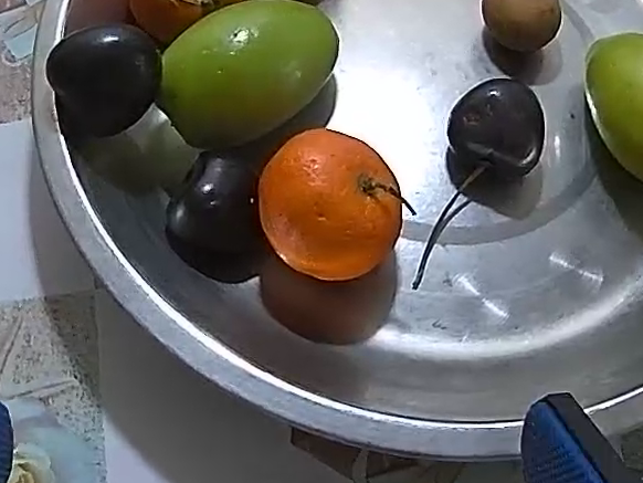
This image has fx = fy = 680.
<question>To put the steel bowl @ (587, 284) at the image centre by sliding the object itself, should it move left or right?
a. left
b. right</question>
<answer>a</answer>
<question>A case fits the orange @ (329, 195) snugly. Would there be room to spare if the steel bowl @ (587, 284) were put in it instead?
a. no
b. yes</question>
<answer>a</answer>
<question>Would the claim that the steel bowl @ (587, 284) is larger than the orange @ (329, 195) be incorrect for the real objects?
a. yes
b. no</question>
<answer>b</answer>
